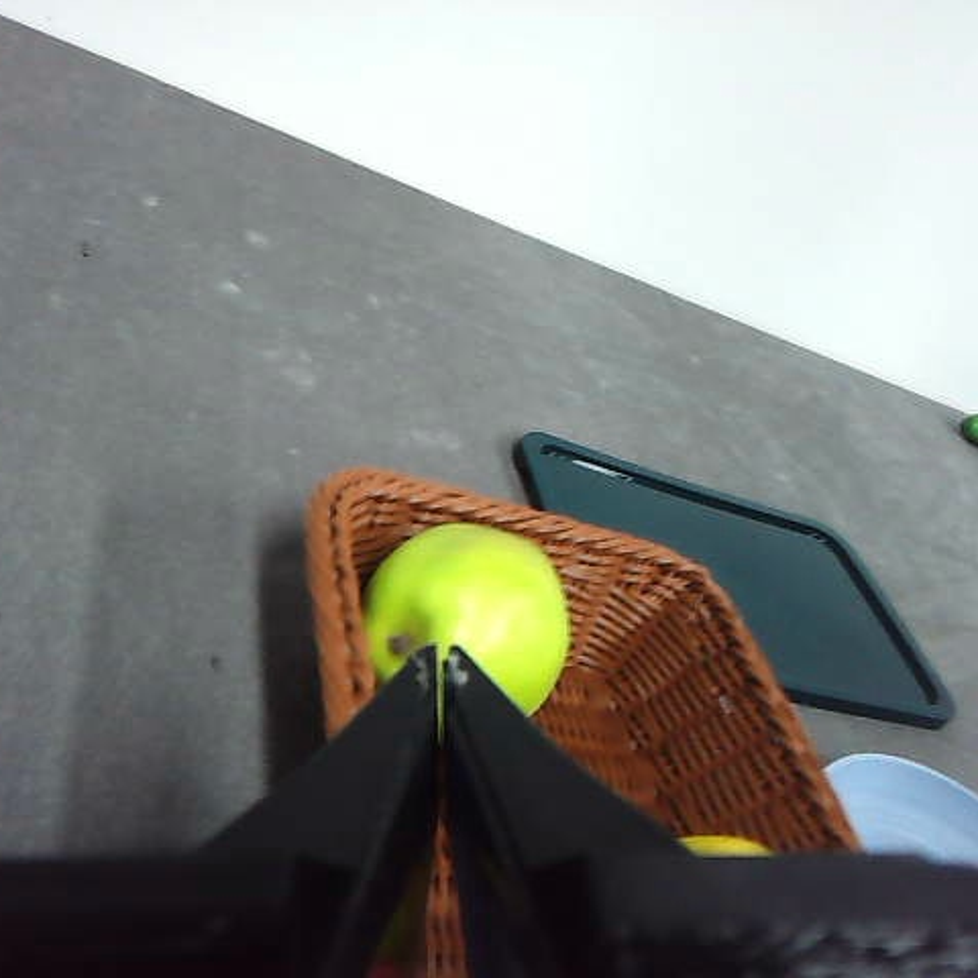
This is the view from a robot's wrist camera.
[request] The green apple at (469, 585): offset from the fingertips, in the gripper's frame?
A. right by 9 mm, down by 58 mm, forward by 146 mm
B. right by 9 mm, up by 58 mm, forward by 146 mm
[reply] A. right by 9 mm, down by 58 mm, forward by 146 mm
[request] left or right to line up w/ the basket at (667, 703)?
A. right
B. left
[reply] A. right
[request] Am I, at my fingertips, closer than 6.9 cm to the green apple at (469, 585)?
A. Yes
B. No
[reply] B. No
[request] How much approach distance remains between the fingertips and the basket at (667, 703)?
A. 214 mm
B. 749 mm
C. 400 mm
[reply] A. 214 mm
